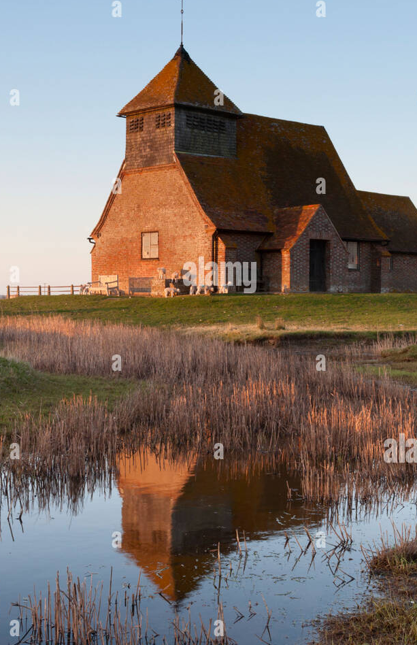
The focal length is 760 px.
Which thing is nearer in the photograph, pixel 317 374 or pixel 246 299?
pixel 317 374

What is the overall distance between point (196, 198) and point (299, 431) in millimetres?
25480

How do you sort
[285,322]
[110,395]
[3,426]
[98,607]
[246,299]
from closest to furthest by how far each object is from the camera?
1. [98,607]
2. [3,426]
3. [110,395]
4. [285,322]
5. [246,299]

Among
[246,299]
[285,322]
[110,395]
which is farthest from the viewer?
[246,299]

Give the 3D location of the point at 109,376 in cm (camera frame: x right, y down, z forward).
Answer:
(-236, 129, 1822)

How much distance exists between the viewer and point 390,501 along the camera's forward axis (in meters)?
9.56

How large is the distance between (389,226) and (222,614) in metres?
43.4

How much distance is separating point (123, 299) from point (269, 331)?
521 inches

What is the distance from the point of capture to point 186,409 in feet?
45.7

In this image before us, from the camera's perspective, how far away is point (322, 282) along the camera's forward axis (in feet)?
133

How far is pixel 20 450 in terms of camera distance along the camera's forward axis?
11.4m

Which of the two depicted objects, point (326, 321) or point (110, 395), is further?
point (326, 321)

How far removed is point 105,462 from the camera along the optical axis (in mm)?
11500

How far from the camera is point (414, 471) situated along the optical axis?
10.9 m

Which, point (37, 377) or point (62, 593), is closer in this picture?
point (62, 593)

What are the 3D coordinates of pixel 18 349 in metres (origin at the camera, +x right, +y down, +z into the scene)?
(-5.02, 0.71, 20.12)

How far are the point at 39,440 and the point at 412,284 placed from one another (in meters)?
39.0

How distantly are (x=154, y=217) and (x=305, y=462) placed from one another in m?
30.4

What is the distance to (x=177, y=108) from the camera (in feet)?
128

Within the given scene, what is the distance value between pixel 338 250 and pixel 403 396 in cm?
2608

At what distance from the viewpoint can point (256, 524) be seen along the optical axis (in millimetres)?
8699

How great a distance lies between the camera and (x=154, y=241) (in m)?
40.6

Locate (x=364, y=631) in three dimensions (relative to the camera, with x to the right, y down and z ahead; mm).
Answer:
(1179, 2337, 5760)
